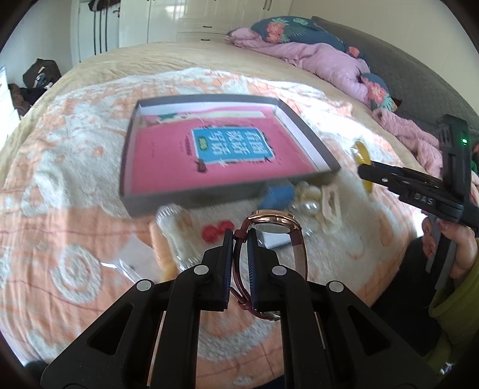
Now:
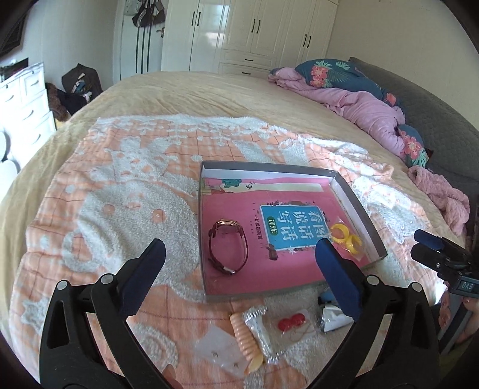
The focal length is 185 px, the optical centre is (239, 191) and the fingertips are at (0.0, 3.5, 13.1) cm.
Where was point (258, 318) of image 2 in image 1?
[170, 218]
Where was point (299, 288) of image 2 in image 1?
[232, 200]
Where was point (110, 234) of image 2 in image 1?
[57, 175]
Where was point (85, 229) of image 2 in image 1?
[39, 179]
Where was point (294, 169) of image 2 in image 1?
[230, 98]
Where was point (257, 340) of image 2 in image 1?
[167, 244]
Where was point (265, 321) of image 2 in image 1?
[182, 226]
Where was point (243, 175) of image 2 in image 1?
[178, 108]
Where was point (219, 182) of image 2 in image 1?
[155, 117]
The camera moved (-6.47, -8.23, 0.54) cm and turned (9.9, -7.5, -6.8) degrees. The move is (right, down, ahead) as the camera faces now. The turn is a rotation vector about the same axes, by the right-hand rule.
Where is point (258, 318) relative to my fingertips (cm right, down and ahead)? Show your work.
Same point in image 1: (170, 218)
Lens distortion: too large to triangulate
Estimated depth ~ 14.9 cm
Right of the camera ~ 1.9 cm
Down from the camera ~ 12.4 cm
Offset = (right, down, depth) - fingertips = (1.9, 12.4, 14.9) - (0.0, 3.5, 13.1) = (1.9, 8.9, 1.8) cm
Is that point where the fingertips would close? no
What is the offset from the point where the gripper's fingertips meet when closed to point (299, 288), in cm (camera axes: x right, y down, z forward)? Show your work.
Same point in image 1: (232, 200)
Lens distortion: too large to triangulate
Estimated depth ~ 19.6 cm
Right of the camera ~ 7.4 cm
Down from the camera ~ 12.0 cm
Offset = (right, down, depth) - fingertips = (7.4, 12.0, 19.6) - (0.0, 3.5, 13.1) = (7.4, 8.5, 6.5) cm
Is that point where the fingertips would close? no
